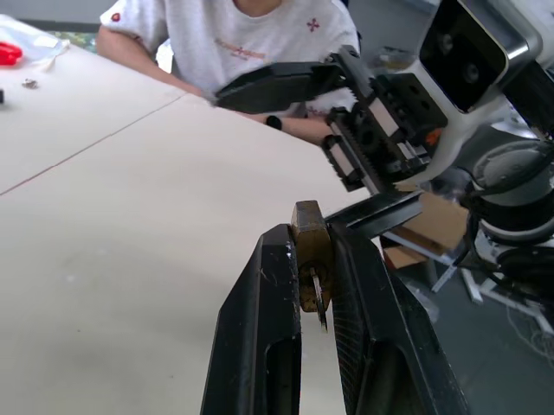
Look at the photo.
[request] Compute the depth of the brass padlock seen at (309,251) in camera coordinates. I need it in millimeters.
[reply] Around 92 millimeters.
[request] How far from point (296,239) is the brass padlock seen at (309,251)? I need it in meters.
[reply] About 0.005 meters, straight-line.
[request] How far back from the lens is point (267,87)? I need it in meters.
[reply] Its depth is about 0.156 meters.
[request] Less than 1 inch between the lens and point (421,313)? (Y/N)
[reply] N
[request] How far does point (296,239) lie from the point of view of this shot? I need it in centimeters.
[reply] About 9.2 centimeters from the camera.
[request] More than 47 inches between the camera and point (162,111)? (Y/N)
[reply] N
